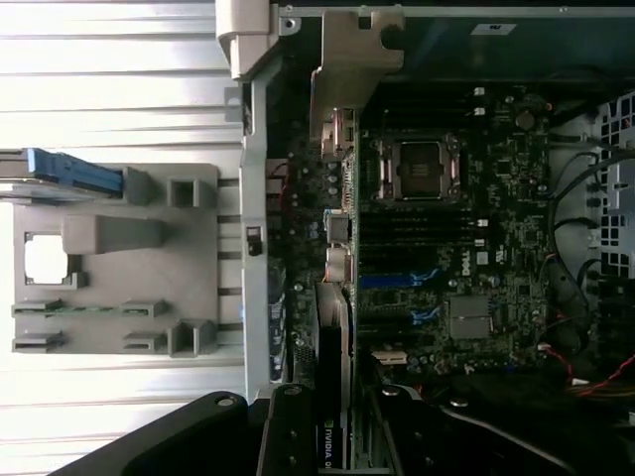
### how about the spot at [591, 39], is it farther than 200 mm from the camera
yes

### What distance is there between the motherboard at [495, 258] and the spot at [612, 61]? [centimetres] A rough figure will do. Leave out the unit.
21

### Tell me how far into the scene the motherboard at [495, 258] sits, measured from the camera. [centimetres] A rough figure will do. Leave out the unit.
42

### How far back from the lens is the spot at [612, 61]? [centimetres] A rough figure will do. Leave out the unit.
36

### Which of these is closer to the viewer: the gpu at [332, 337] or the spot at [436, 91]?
gpu at [332, 337]

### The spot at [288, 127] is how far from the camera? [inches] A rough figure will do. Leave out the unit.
16

